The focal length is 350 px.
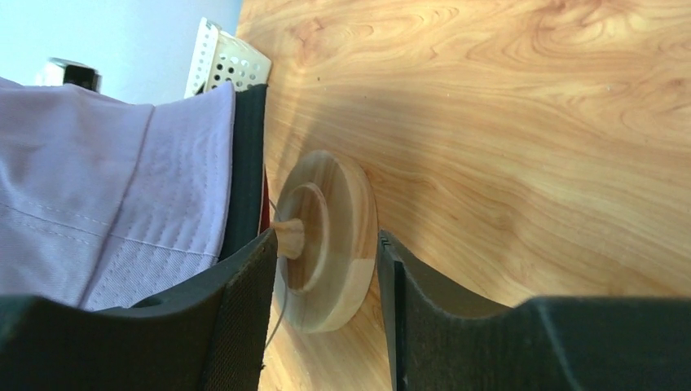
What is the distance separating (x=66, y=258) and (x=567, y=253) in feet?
0.683

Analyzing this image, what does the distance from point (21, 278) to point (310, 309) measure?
18.0 cm

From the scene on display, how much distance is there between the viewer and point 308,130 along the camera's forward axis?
0.375 metres

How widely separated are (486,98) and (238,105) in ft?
0.437

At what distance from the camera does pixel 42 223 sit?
0.465ft

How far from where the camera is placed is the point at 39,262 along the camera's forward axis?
0.141m

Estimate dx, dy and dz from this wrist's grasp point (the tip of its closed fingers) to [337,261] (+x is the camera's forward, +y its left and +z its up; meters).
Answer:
(0.106, -0.003, -0.030)

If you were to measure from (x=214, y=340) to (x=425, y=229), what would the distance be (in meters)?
0.162

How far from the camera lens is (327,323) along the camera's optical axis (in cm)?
26.5

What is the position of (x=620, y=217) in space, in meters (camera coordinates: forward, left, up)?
(0.132, -0.106, -0.009)

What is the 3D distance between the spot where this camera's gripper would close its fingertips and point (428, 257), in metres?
0.086

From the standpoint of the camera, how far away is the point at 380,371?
23.1 centimetres

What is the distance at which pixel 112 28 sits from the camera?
688mm

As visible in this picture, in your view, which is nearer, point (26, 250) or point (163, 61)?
point (26, 250)

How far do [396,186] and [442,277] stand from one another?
0.151m

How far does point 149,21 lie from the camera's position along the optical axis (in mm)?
711

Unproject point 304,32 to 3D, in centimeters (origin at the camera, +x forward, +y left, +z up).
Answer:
(42.5, 4.6, 19.6)

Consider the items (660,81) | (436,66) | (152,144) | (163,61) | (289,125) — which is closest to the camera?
(660,81)

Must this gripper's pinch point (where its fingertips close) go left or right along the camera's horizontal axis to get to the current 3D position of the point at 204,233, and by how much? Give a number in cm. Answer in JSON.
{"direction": "left", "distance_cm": 5.5}

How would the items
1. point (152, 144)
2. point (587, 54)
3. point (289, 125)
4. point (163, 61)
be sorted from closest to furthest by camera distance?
point (587, 54) → point (152, 144) → point (289, 125) → point (163, 61)

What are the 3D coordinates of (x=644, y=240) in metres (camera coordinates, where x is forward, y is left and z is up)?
(0.125, -0.109, -0.017)

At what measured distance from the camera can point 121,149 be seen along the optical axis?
0.558 feet

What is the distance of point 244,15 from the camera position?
70.5cm

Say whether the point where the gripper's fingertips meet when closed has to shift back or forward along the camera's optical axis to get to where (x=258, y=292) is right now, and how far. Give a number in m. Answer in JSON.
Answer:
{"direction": "back", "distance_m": 0.037}

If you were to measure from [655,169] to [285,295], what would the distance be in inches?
10.48

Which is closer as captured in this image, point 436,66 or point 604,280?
point 604,280

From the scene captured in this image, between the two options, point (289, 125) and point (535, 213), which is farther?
point (289, 125)
